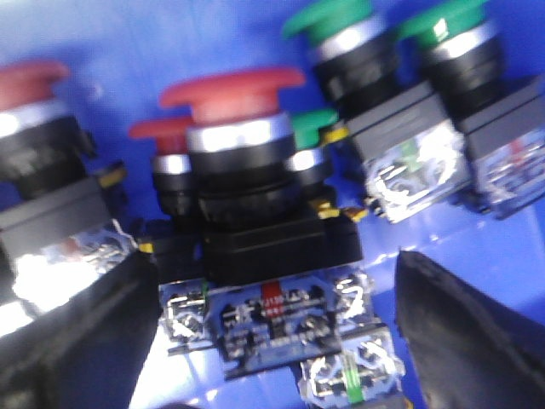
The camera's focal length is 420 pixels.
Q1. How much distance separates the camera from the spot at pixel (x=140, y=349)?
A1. Looks like 10.2 cm.

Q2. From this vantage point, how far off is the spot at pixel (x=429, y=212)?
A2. 17.4 cm from the camera.

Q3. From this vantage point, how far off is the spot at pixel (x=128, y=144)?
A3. 14.7 cm.

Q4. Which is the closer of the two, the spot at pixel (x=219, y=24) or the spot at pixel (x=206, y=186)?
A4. Looks like the spot at pixel (x=206, y=186).

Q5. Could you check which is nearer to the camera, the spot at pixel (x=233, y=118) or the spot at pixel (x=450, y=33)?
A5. The spot at pixel (x=233, y=118) is closest.

